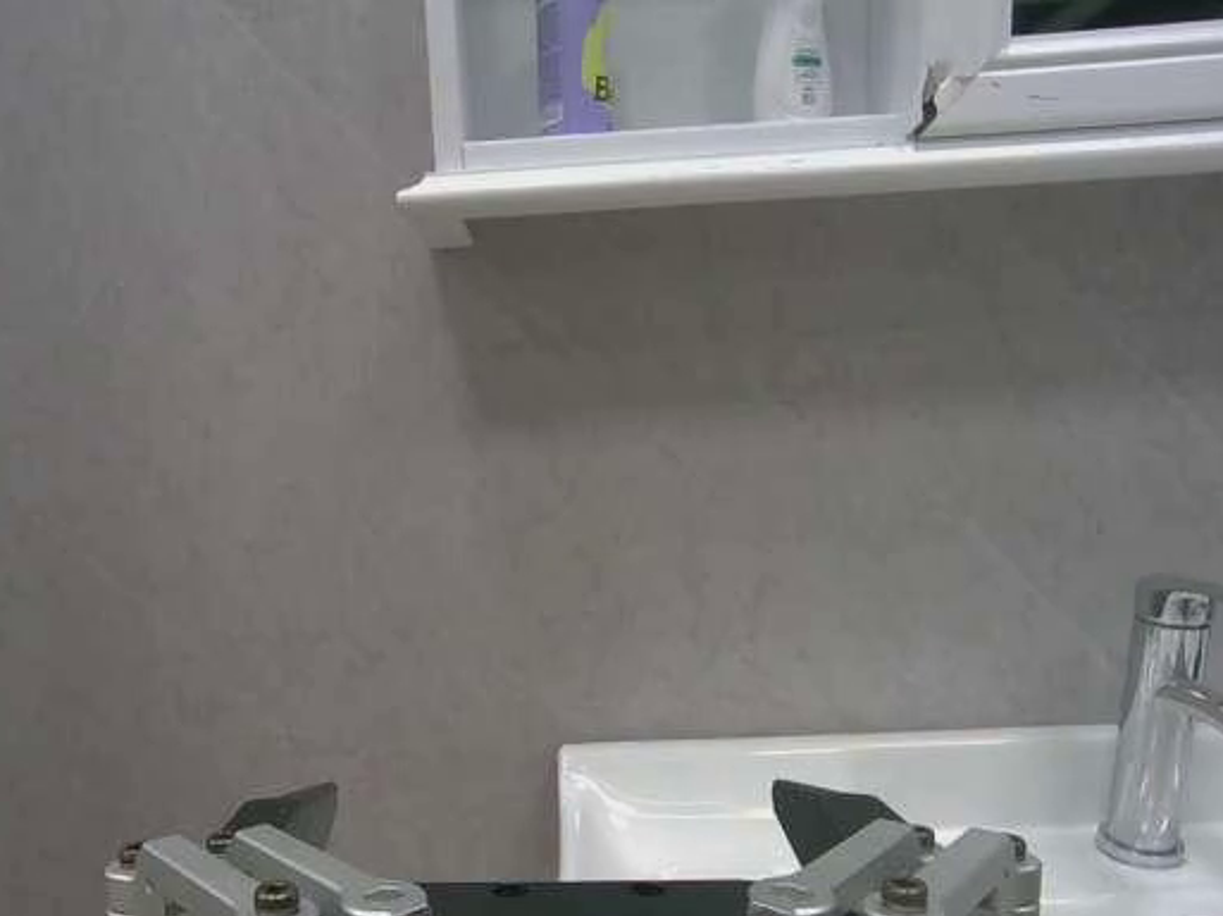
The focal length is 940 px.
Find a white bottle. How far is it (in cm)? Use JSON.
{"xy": [795, 82], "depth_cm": 55.5}
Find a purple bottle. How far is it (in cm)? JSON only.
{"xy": [578, 94], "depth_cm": 55.2}
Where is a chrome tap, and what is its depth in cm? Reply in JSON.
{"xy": [1164, 702], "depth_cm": 59.7}
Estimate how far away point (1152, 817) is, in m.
0.622
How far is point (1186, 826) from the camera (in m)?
0.664
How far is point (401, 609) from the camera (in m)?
0.705
